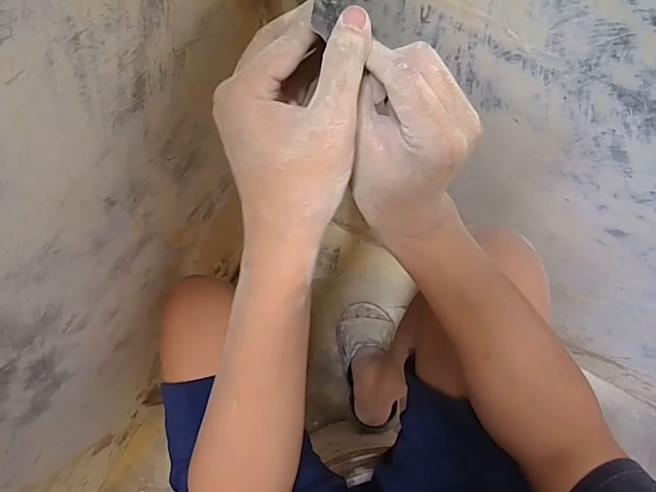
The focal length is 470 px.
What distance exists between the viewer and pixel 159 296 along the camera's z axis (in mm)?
508

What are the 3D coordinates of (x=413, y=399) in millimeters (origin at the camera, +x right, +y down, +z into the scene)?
(88, 158, 456)

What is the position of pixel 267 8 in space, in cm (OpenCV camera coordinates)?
(-4.4, -18.0, 32.1)

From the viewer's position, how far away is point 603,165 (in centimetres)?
29.4

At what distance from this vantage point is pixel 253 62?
0.751ft

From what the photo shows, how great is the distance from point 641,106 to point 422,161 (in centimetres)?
14.1

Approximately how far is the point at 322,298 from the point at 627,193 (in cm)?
69.5

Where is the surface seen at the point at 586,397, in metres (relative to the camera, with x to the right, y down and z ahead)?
(0.200, 0.124, 0.311)

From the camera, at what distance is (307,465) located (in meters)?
0.445

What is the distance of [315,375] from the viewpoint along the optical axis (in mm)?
919

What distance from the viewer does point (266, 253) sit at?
0.244 m

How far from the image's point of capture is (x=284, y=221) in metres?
0.235

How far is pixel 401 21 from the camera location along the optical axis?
0.273 m

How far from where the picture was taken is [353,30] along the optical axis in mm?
225

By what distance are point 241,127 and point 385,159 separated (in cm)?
8.2

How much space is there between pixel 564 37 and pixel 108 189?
0.289 meters
